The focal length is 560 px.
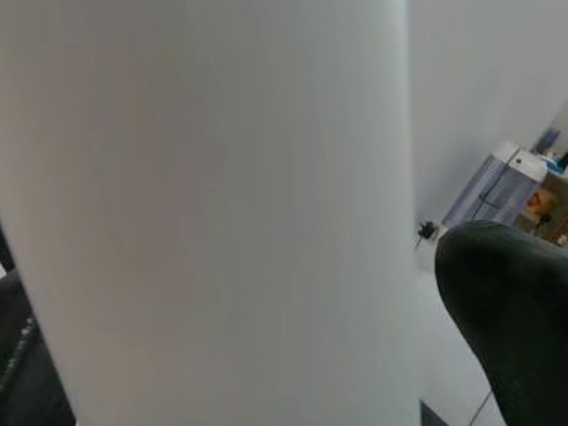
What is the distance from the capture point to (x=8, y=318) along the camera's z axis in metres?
0.065

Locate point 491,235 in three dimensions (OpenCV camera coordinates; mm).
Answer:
(32, 3, 91)

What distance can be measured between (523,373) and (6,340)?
0.067 meters

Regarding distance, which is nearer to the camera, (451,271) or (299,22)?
(299,22)

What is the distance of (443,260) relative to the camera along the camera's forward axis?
102mm

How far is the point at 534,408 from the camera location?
0.078 m

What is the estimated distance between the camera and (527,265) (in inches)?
3.17

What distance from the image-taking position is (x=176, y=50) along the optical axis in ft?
0.151

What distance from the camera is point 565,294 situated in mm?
73

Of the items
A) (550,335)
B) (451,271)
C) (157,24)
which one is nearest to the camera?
(157,24)

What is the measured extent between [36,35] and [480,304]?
75 mm

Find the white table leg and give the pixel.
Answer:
(195, 198)

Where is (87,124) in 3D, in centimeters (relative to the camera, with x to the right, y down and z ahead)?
(-1.8, -0.8, 4.9)

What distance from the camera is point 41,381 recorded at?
0.209ft

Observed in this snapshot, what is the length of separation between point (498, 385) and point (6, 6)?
0.266ft

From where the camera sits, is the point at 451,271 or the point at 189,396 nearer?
the point at 189,396

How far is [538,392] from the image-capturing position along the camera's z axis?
7.7 centimetres
